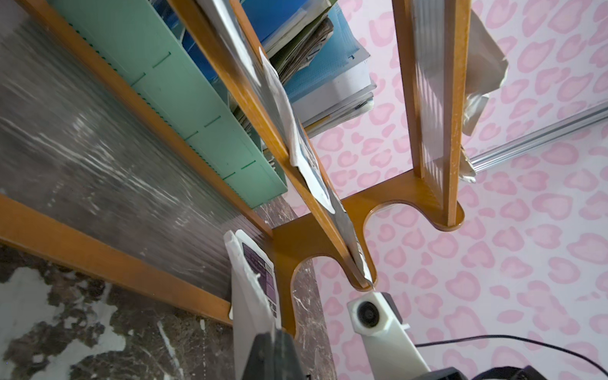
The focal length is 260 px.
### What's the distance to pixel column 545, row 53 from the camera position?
26.2 in.

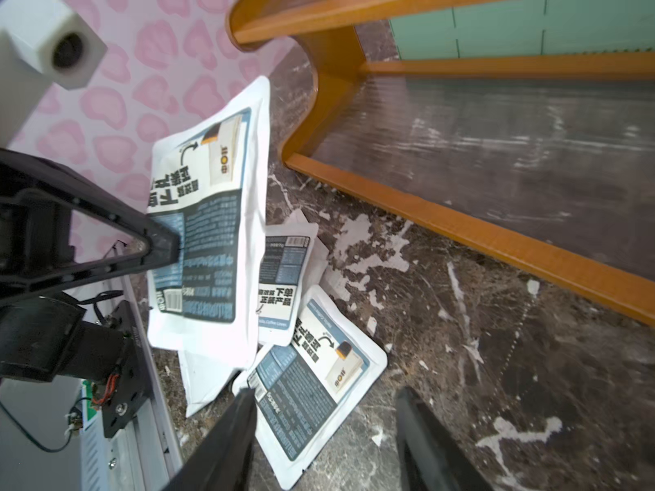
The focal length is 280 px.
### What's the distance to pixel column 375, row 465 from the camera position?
7.5 in.

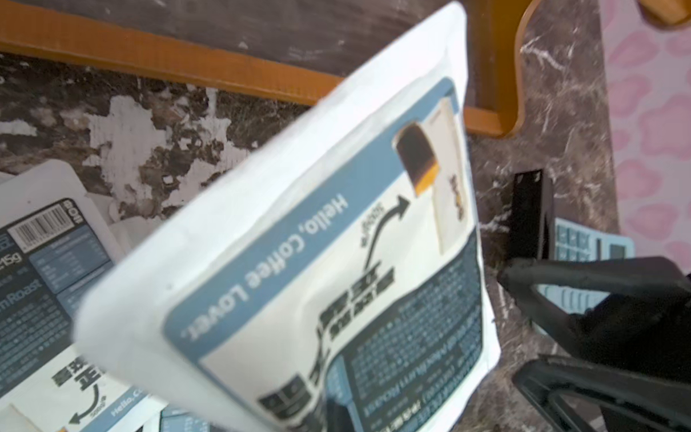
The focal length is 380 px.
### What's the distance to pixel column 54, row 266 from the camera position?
6.4 in.

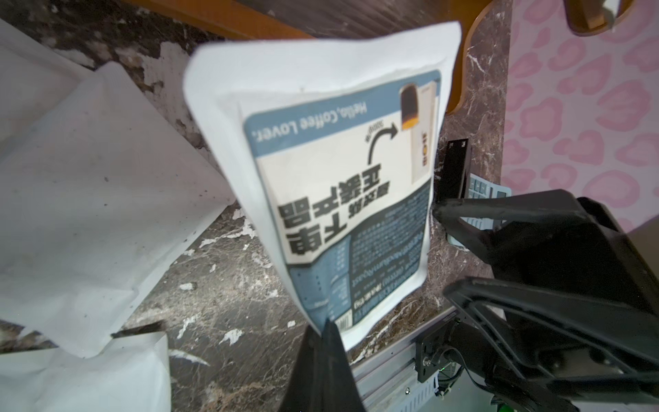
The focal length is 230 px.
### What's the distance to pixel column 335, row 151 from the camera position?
2.7 in.

